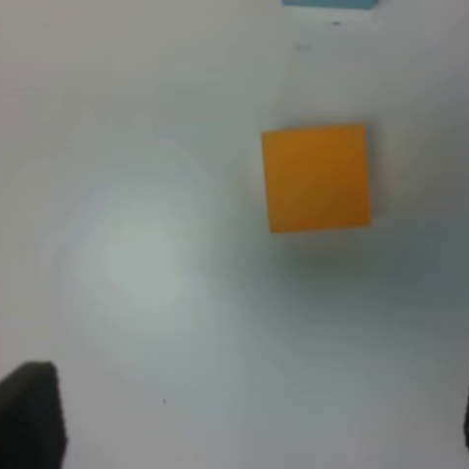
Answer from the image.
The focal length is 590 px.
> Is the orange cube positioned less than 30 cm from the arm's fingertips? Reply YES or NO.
YES
